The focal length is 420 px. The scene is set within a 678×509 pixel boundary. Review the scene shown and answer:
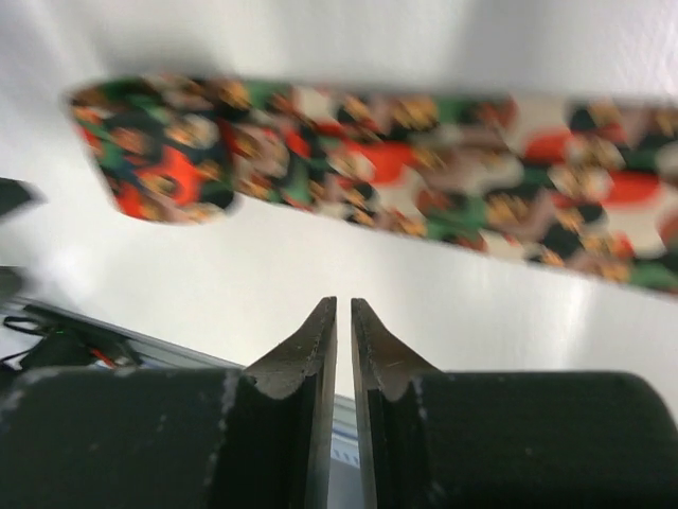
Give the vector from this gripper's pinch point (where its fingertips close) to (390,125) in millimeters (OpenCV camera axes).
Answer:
(26, -69, 20)

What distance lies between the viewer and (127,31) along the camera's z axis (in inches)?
8.07

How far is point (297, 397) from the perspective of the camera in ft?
0.218

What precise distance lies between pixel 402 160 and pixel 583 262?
0.089m

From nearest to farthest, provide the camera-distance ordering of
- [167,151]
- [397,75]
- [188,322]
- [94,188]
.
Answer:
[397,75]
[167,151]
[94,188]
[188,322]

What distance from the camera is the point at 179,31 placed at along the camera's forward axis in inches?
7.57

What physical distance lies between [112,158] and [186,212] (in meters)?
0.043

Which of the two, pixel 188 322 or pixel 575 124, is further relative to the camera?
pixel 188 322

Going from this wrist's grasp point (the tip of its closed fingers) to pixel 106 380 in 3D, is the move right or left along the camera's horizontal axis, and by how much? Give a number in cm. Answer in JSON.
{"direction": "left", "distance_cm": 1.7}

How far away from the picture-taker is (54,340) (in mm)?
499

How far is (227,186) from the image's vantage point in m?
0.220

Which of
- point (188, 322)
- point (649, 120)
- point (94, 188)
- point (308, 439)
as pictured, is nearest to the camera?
point (308, 439)

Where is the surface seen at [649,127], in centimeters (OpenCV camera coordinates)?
(10.8, -4.2, 13.4)

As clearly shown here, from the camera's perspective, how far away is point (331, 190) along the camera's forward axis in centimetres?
20.0

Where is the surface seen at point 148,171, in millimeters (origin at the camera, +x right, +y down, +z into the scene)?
(-90, -40, 205)

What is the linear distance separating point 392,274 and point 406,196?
0.063 meters

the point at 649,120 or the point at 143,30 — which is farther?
the point at 143,30

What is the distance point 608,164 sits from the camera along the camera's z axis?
0.146 meters

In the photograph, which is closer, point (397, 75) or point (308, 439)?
point (308, 439)

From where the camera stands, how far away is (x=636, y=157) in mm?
141

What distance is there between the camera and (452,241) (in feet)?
0.635

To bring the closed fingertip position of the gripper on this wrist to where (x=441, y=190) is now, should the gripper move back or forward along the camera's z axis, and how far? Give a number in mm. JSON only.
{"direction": "forward", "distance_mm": 26}

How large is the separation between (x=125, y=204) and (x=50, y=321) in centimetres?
40.9

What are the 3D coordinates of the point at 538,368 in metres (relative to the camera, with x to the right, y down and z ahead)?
(0.121, 0.068, 0.234)

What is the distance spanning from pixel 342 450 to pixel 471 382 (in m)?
0.436

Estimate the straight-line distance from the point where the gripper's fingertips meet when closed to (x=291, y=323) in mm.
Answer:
171

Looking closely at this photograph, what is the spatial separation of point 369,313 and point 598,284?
12.2 centimetres
